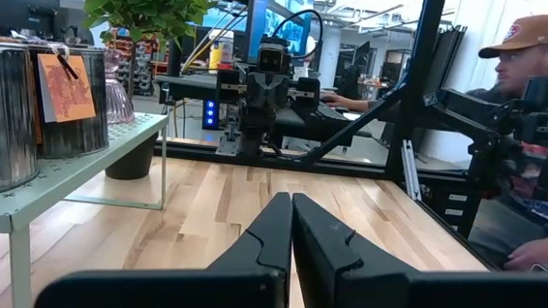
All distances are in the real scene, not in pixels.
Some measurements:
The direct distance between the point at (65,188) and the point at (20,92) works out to 7.4 cm.
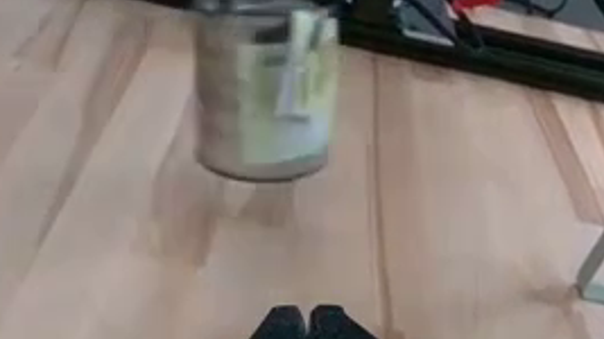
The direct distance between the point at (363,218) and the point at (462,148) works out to 14.0 cm.
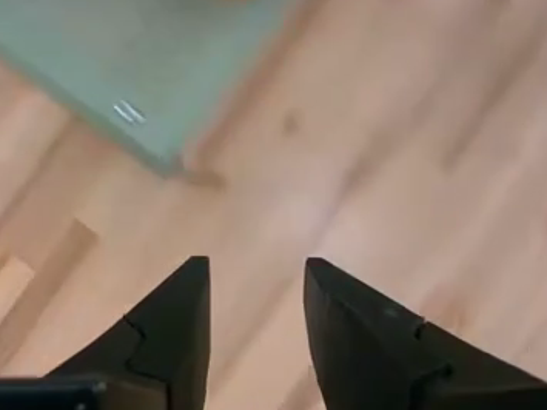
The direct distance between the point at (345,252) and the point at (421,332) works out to 34.7 cm.
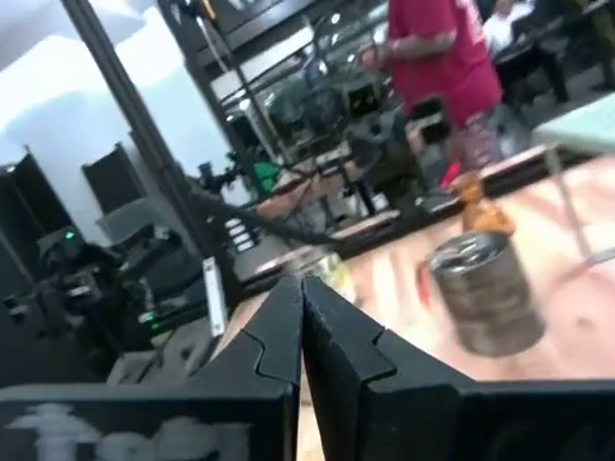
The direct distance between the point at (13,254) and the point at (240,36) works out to 238.5 cm.
